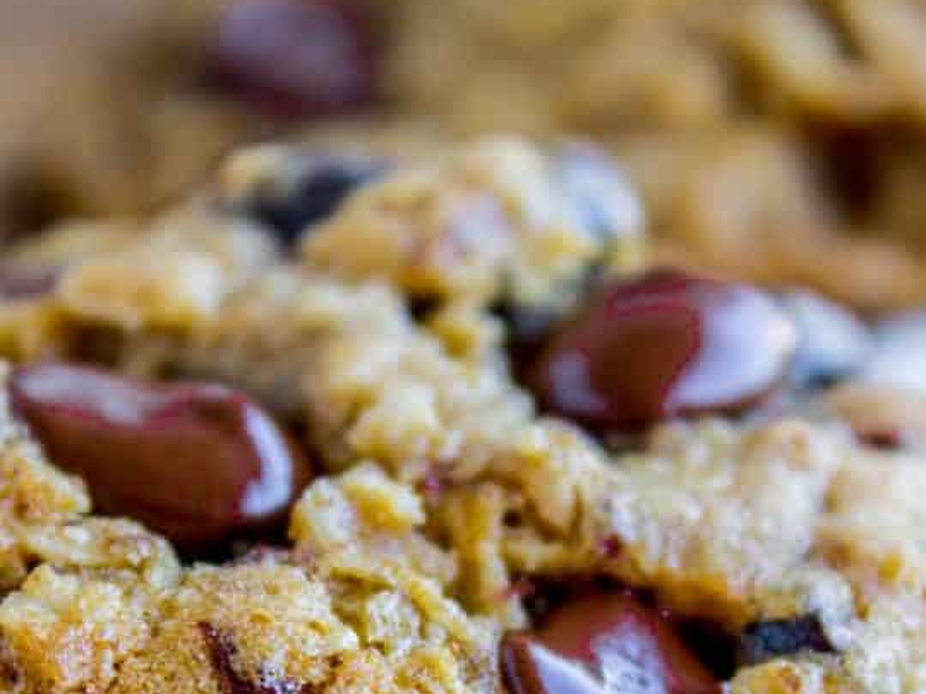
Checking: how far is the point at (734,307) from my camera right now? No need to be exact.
By my estimate, the point at (734,307) is 5 inches from the camera.
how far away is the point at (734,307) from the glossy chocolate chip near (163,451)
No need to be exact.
The glossy chocolate chip near (163,451) and the point at (734,307) sit about 1 inch from each other.
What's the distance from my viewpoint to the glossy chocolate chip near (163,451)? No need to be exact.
Measured from the camera, the glossy chocolate chip near (163,451) is 5 inches away.
